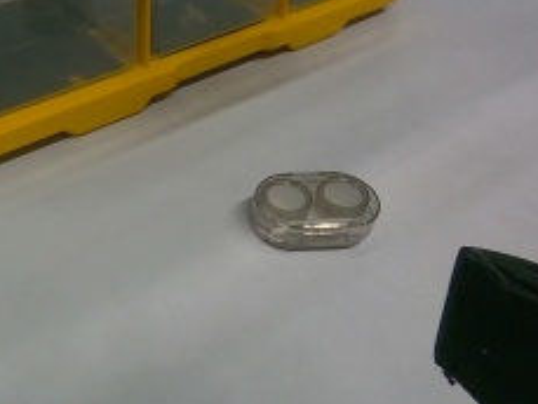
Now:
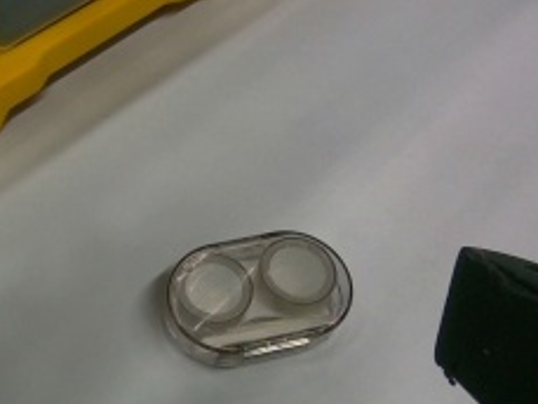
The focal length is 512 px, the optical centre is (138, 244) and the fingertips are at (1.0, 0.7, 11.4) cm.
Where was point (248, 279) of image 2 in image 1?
[309, 195]
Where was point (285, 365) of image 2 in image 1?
[331, 255]
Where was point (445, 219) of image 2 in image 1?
[453, 190]
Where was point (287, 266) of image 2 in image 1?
[336, 191]
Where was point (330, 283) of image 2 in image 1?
[364, 201]
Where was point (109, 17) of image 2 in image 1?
[223, 50]
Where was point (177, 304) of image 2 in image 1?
[257, 204]
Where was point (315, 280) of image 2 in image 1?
[355, 199]
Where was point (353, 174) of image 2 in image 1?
[387, 159]
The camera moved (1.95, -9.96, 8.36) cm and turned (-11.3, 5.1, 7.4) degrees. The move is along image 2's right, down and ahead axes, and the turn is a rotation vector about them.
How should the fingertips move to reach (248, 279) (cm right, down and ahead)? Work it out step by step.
Match in image 1: (309, 195)
Lens distortion: small
Corrected for the turn = (309, 195) rotated by (11.3, -5.1, -7.4) degrees = (251, 73)
Shift in y = 73 − 279 = -206 px
Pixels from centre = 73 − 244 = -171 px
Depth = (focal length × move down − pixels from centre × move ahead) / shift = (512 × (-9.96) − (-171) × 8.36) / (-206) = (-5099.52 − (-1429.56)) / (-206) = -3669.96 / (-206) = 17.8 cm
Right of the camera = (x − centre x) × depth / focal length = (248 − 138) × 17.8 / 512 = 3.8 cm
Down from the camera = (y − centre y) × depth / focal length = (279 − 244) × 17.8 / 512 = 1.2 cm
From the fingertips = (right, down, depth) − fingertips = (3.8, 1.2, 17.8) − (1.0, 0.7, 11.4) = (2.8, 0.5, 6.4) cm
Between the fingers? no
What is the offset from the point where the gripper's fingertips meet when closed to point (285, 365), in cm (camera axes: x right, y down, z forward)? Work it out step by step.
Match in image 1: (331, 255)
Lens distortion: small
Corrected for the turn = (331, 255) rotated by (11.3, -5.1, -7.4) degrees = (277, 132)
Shift in y = 132 − 365 = -233 px
Pixels from centre = 132 − 244 = -112 px
Depth = (focal length × move down − pixels from centre × move ahead) / shift = (512 × (-9.96) − (-112) × 8.36) / (-233) = (-5099.52 − (-936.32)) / (-233) = -4163.2 / (-233) = 17.9 cm
Right of the camera = (x − centre x) × depth / focal length = (285 − 138) × 17.9 / 512 = 5.1 cm
Down from the camera = (y − centre y) × depth / focal length = (365 − 244) × 17.9 / 512 = 4.2 cm
From the fingertips = (right, down, depth) − fingertips = (5.1, 4.2, 17.9) − (1.0, 0.7, 11.4) = (4.1, 3.5, 6.5) cm
Between the fingers? no
